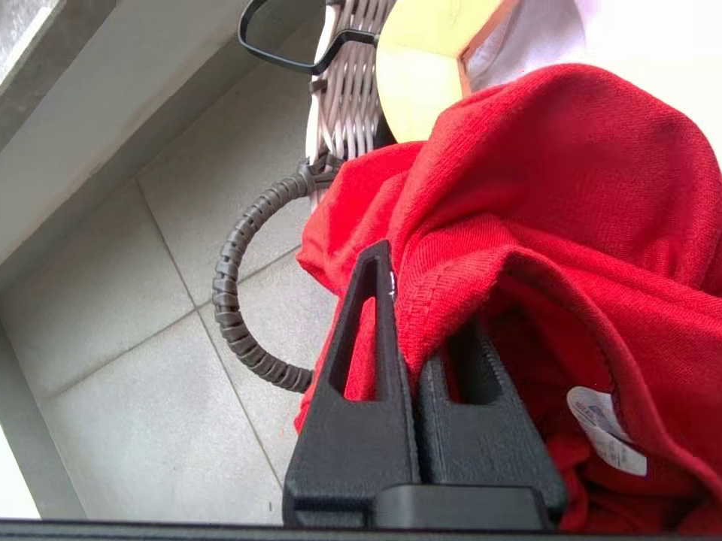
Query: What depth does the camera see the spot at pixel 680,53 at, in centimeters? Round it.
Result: 18 cm
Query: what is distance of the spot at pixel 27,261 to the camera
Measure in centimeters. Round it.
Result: 90 cm
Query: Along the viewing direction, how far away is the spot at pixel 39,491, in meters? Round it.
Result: 1.02 m
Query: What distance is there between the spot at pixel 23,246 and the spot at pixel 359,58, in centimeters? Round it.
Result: 82 cm
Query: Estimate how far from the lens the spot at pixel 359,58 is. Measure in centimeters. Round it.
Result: 25 cm
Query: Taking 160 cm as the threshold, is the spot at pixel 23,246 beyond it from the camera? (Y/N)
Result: N
